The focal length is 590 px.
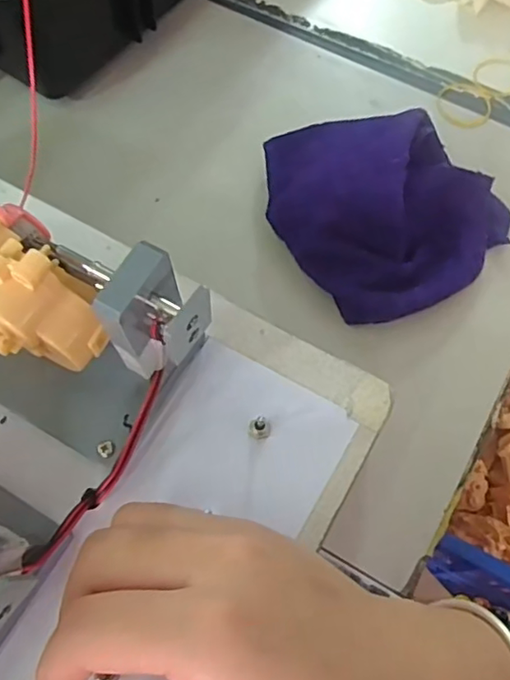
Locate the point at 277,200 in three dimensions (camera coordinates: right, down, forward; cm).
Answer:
(1.3, -8.0, 34.3)

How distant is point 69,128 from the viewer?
1.294 feet

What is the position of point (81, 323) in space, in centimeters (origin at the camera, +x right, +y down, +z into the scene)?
(-5.8, -0.5, 19.9)

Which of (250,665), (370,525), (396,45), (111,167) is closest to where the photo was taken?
(250,665)

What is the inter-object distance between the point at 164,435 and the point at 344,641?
0.344ft

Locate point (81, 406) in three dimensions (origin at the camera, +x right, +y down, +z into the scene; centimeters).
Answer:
(-7.0, 2.7, 23.6)

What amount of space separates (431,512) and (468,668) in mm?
105

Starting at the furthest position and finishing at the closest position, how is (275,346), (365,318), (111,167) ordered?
(111,167), (365,318), (275,346)

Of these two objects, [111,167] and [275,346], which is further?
[111,167]

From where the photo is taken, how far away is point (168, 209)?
0.371 m

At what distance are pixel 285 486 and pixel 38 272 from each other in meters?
0.125

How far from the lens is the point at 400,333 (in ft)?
1.120

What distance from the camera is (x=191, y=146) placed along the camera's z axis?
1.317 ft

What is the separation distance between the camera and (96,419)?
0.234m

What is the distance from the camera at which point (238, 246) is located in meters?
0.355

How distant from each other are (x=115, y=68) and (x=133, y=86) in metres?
0.021

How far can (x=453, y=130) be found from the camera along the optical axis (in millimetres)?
393

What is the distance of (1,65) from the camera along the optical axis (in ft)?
1.331

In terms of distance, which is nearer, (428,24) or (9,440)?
(9,440)

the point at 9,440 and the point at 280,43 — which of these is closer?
the point at 9,440

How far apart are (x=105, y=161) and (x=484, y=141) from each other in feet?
0.809

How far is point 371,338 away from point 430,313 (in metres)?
0.040

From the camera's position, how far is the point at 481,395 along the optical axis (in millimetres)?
323
